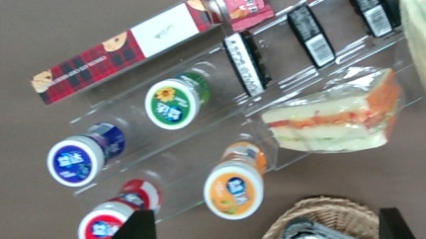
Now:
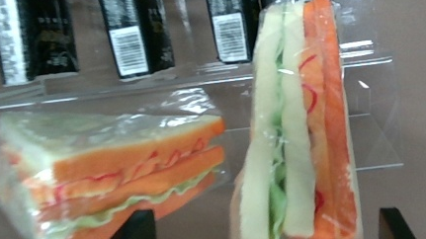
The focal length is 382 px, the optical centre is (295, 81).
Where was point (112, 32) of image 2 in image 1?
[307, 42]
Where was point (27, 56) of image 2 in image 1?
[259, 75]
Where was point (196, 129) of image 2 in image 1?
[387, 76]
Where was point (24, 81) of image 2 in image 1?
[262, 91]
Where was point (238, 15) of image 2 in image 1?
[379, 6]
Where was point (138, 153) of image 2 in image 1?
[381, 90]
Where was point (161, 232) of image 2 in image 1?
[332, 179]
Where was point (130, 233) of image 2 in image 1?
on the gripper
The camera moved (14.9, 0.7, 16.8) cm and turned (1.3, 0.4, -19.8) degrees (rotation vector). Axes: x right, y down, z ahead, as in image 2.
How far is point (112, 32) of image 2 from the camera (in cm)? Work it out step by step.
In image 1: (307, 42)
Lens distortion: small
With the camera's turn undone = (307, 42) rotated by (-1.3, -0.4, 19.8) degrees = (315, 56)
Parallax in x = 315 − 112 = 203 px
Pixels from centre = 315 − 295 = 20 px
Depth = (focal length × move right − pixels from centre × move ahead) / parallax = (382 × 14.9 − 20 × 16.8) / 203 = (5691.8 − 336) / 203 = 5355.8 / 203 = 26.4 cm
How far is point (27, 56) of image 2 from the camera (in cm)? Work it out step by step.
In image 1: (259, 75)
Lens distortion: small
With the camera's turn undone = (259, 75) rotated by (-1.3, -0.4, 19.8) degrees = (259, 71)
Parallax in x = 259 − 27 = 232 px
Pixels from centre = 259 − 295 = -36 px
Depth = (focal length × move right − pixels from centre × move ahead) / parallax = (382 × 14.9 − (-36) × 16.8) / 232 = (5691.8 − (-604.8)) / 232 = 6296.6 / 232 = 27.1 cm
